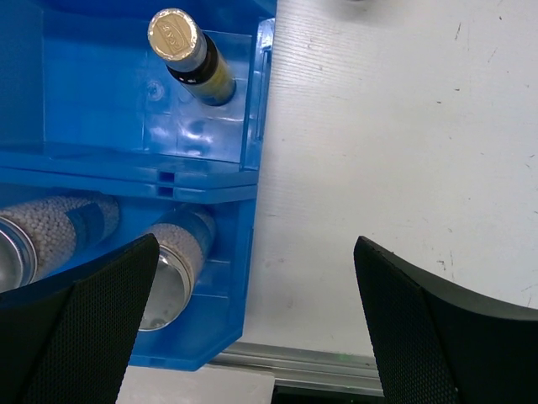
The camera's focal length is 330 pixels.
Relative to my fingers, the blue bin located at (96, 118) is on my left.
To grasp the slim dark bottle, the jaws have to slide left.
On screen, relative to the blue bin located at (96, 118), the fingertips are lower.
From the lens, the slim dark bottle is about 7 in away.
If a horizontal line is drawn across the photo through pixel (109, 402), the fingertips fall above it.
